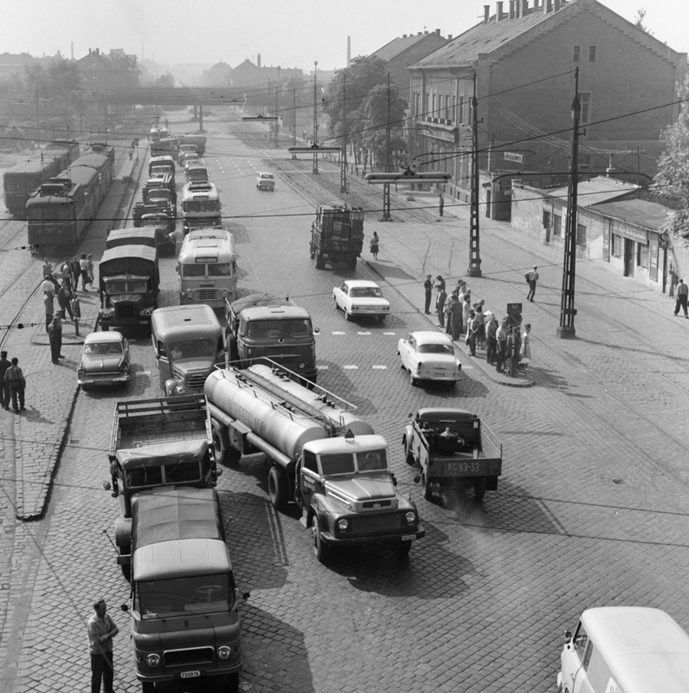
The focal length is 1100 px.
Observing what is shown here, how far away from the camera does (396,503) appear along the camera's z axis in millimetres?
19046

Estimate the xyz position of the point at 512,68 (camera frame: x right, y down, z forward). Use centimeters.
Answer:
(1107, -1831, 7242)

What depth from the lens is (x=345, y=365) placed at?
32844 millimetres

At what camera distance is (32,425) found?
90.0 feet

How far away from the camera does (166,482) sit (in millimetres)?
19999

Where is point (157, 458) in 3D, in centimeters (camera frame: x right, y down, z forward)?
(-341, 204, 2000)

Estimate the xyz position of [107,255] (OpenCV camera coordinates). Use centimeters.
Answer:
(-830, -317, 3840)

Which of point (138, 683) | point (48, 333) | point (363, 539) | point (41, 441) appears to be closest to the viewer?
point (138, 683)

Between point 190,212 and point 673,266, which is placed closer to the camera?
point 673,266

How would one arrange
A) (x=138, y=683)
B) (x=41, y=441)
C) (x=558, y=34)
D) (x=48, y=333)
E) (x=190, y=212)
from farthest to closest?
(x=558, y=34) > (x=190, y=212) > (x=48, y=333) > (x=41, y=441) > (x=138, y=683)

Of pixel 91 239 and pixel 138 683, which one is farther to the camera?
pixel 91 239

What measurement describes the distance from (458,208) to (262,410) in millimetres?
51903

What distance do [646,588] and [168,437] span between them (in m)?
9.61

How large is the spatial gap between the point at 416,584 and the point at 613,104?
61.1 metres

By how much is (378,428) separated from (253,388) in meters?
4.20

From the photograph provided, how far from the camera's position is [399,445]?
25.7 metres

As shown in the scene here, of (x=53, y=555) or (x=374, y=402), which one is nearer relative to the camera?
(x=53, y=555)

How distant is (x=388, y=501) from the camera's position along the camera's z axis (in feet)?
62.2

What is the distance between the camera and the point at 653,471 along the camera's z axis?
79.9ft

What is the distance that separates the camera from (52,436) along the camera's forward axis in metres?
26.6

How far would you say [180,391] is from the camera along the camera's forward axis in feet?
93.0

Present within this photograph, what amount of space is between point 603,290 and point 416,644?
102 ft

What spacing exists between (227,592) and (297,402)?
25.1ft
